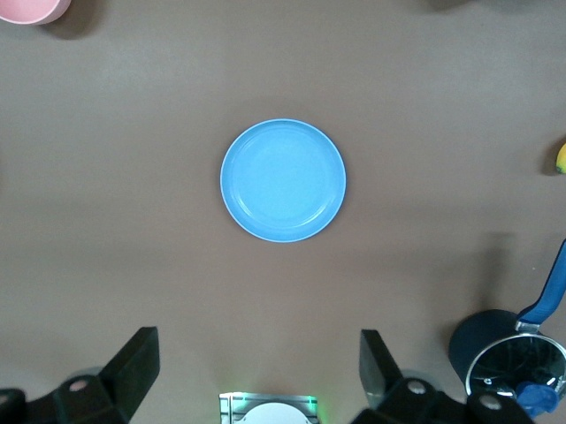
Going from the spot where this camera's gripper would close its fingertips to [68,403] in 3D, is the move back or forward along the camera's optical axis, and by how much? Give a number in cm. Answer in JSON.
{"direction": "back", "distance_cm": 6.6}

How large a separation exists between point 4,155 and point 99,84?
0.209m

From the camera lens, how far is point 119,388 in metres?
0.115

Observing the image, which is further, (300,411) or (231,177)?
(300,411)

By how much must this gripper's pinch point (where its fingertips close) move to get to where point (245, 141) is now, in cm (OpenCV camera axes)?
(-5.3, -17.4, 38.1)

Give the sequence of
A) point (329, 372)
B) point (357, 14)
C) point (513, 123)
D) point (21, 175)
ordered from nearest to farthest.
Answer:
point (357, 14) < point (513, 123) < point (21, 175) < point (329, 372)

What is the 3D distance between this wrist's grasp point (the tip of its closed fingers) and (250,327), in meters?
0.507

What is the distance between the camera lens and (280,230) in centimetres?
57.9

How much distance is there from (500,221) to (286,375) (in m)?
0.485

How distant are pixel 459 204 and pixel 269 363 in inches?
17.93

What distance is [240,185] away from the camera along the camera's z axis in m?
0.567

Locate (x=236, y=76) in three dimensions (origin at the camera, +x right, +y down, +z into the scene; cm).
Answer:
(-7.5, -21.2, 52.8)

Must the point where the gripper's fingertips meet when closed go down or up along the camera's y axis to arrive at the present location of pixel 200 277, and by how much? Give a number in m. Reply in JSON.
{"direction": "down", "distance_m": 0.057}

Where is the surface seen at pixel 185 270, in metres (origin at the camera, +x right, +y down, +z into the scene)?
(-0.180, 0.103, 0.616)

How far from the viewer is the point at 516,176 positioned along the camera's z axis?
558 millimetres

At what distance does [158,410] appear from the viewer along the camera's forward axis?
2.294 ft

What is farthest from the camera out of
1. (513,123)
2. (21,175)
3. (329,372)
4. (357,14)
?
(329,372)

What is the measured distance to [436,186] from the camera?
0.566 meters

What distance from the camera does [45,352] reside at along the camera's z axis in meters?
0.669

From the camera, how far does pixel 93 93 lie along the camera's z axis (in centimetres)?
53.9

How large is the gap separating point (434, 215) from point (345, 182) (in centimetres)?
17.0

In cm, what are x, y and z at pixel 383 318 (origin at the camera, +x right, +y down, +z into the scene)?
(18.2, 19.5, 63.2)

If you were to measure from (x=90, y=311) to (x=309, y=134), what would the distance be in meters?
0.521

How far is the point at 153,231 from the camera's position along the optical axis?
0.598m

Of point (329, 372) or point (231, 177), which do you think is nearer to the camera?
point (231, 177)

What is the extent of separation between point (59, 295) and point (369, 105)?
2.130 ft
